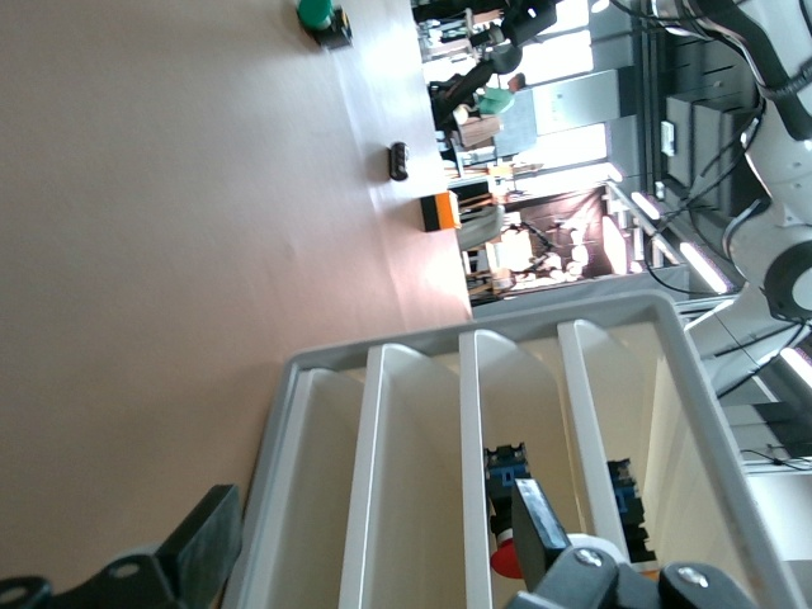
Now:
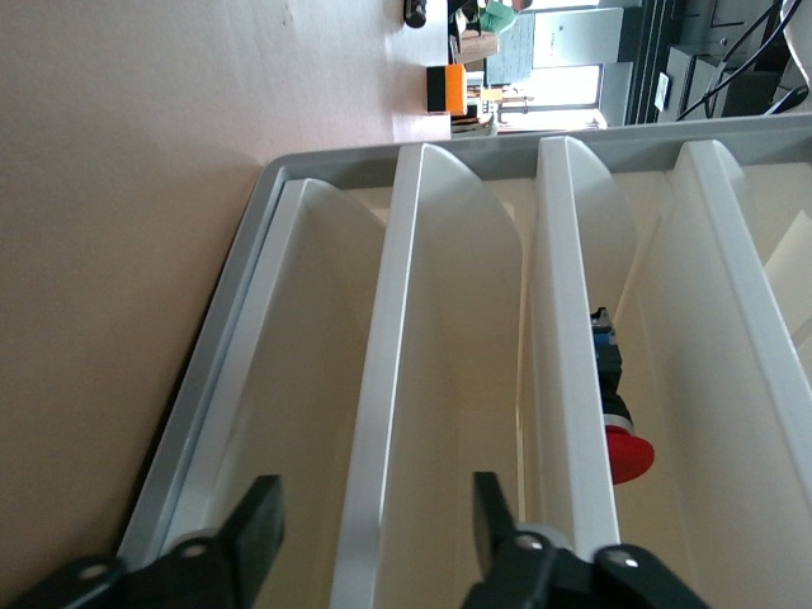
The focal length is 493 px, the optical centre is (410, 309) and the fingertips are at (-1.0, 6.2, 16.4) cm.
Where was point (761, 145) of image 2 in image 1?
[615, 316]
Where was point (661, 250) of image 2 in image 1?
[563, 393]
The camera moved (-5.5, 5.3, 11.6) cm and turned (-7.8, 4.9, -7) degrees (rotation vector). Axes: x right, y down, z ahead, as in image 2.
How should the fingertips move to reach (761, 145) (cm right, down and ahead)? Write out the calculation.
Same point in image 1: (615, 316)
Lens distortion: small
Corrected for the turn = (615, 316) rotated by (7.8, -4.9, 7) degrees = (570, 271)
Disparity in x = 570 − 761 = -191 px
Pixels from centre = 570 − 410 = 160 px
Depth = (focal length × move right − pixels from centre × move ahead) / disparity = (493 × (-5.5) − 160 × 11.6) / (-191) = (-2711.5 − 1856) / (-191) = -4567.5 / (-191) = 23.9 cm
Right of the camera ≈ 17.3 cm
Down from the camera ≈ -8.1 cm
From the fingertips = (right, down, depth) − fingertips = (17.3, -8.1, 23.9) − (-1.0, 6.2, 16.4) = (18.3, -14.3, 7.5) cm
Would the fingertips close on that exact spot? no
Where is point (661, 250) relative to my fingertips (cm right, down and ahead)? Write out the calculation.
Same point in image 1: (563, 393)
Lens distortion: small
Corrected for the turn = (563, 393) rotated by (7.8, -4.9, 7) degrees = (509, 339)
Disparity in x = 509 − 661 = -152 px
Pixels from centre = 509 − 410 = 99 px
Depth = (focal length × move right − pixels from centre × move ahead) / disparity = (493 × (-5.5) − 99 × 11.6) / (-152) = (-2711.5 − 1148.4) / (-152) = -3859.9 / (-152) = 25.4 cm
Right of the camera ≈ 13.1 cm
Down from the camera ≈ -3.1 cm
From the fingertips = (right, down, depth) − fingertips = (13.1, -3.1, 25.4) − (-1.0, 6.2, 16.4) = (14.1, -9.3, 9.0) cm
Would the fingertips close on that exact spot? no
